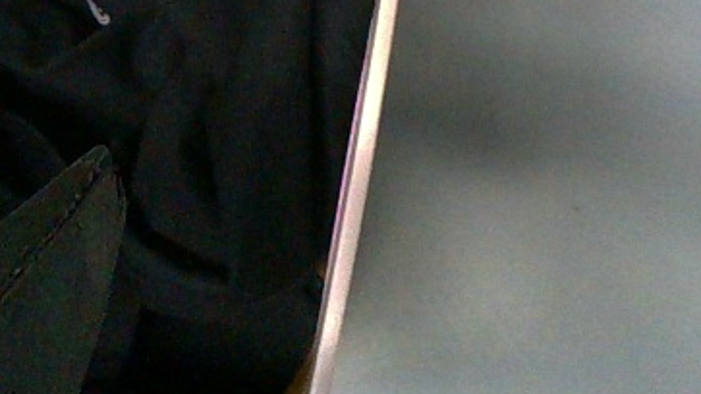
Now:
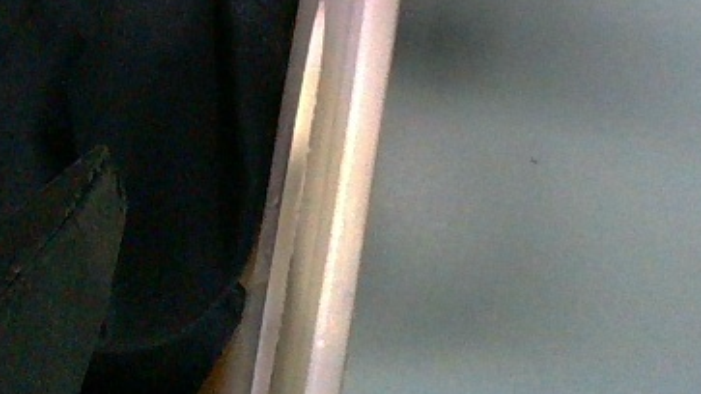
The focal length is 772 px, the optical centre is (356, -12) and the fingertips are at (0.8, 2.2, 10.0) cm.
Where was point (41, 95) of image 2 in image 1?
[183, 126]
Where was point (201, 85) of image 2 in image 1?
[299, 113]
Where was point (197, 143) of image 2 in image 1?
[295, 156]
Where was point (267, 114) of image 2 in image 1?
[343, 136]
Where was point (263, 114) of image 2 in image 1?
[341, 136]
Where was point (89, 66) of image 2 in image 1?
[219, 103]
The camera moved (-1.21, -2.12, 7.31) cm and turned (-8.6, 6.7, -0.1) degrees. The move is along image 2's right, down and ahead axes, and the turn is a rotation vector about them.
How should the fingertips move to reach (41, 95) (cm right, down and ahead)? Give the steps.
Same point in image 1: (183, 126)
Lens distortion: small
Corrected for the turn = (183, 126) rotated by (8.6, -6.7, 0.1) degrees = (88, 11)
Disparity in y = 11 - 95 = -84 px
Pixels from centre = 11 - (-12) = 23 px
Depth = (focal length * move down - pixels from centre * move ahead) / disparity = (772 * (-2.12) - 23 * 7.31) / (-84) = (-1636.64 - 168.13) / (-84) = -1804.77 / (-84) = 21.5 cm
Right of the camera = (x - centre x) * depth / focal length = (41 - 356) * 21.5 / 772 = -8.8 cm
Down from the camera = (y - centre y) * depth / focal length = (95 - (-12)) * 21.5 / 772 = 3.0 cm
Offset = (right, down, depth) - fingertips = (-8.8, 3.0, 21.5) - (0.8, 2.2, 10.0) = (-9.6, 0.8, 11.5) cm
Between the fingers? no
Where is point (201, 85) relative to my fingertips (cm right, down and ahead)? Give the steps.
Same point in image 1: (299, 113)
Lens distortion: small
Corrected for the turn = (299, 113) rotated by (8.6, -6.7, 0.1) degrees = (208, -3)
Disparity in y = -3 - 85 = -88 px
Pixels from centre = -3 - (-12) = 9 px
Depth = (focal length * move down - pixels from centre * move ahead) / disparity = (772 * (-2.12) - 9 * 7.31) / (-88) = (-1636.64 - 65.79) / (-88) = -1702.43 / (-88) = 19.3 cm
Right of the camera = (x - centre x) * depth / focal length = (201 - 356) * 19.3 / 772 = -3.9 cm
Down from the camera = (y - centre y) * depth / focal length = (85 - (-12)) * 19.3 / 772 = 2.4 cm
Offset = (right, down, depth) - fingertips = (-3.9, 2.4, 19.3) - (0.8, 2.2, 10.0) = (-4.7, 0.2, 9.3) cm
Between the fingers? no
